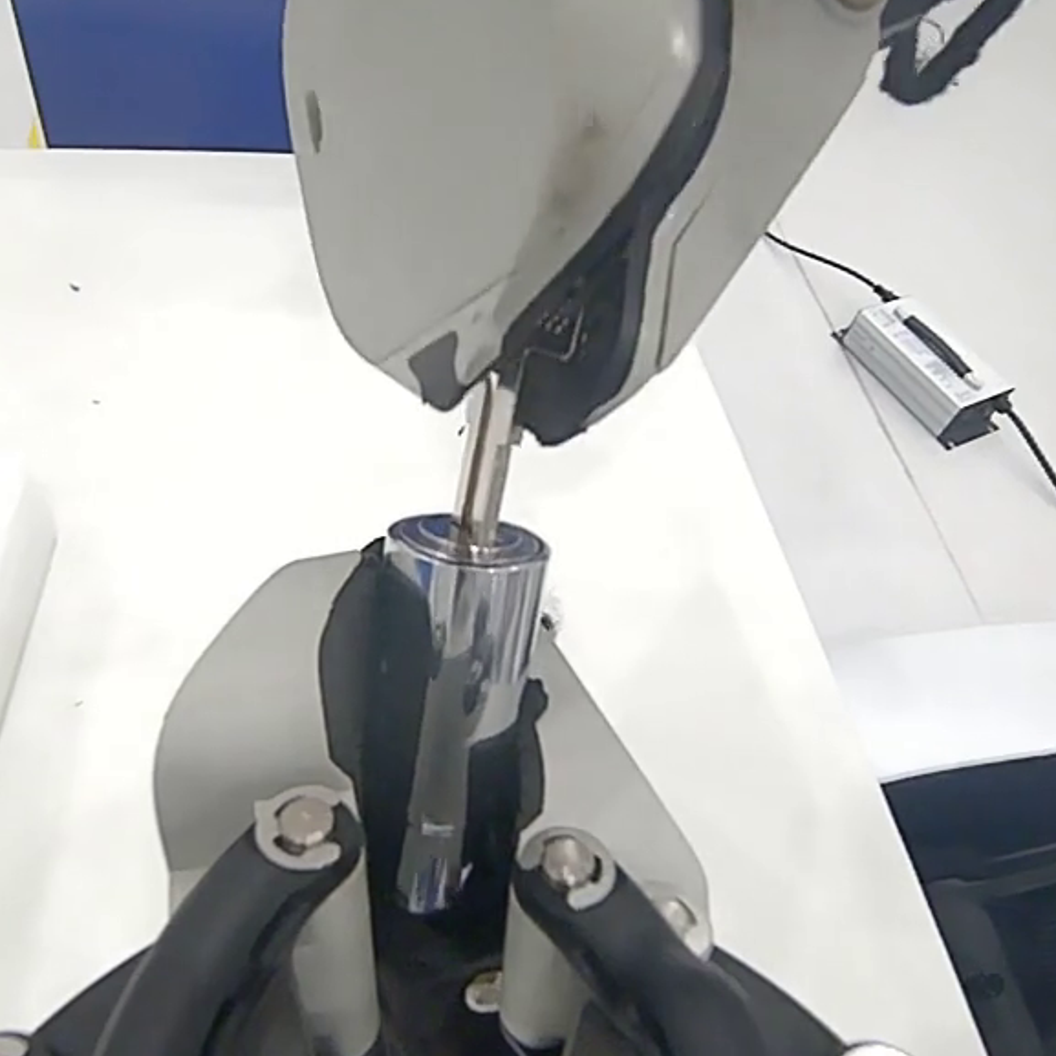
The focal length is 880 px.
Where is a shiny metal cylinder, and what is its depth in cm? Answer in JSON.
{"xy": [478, 593], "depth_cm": 9.4}
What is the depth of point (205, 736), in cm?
8.6
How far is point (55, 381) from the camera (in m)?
0.452
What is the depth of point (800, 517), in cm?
131.0
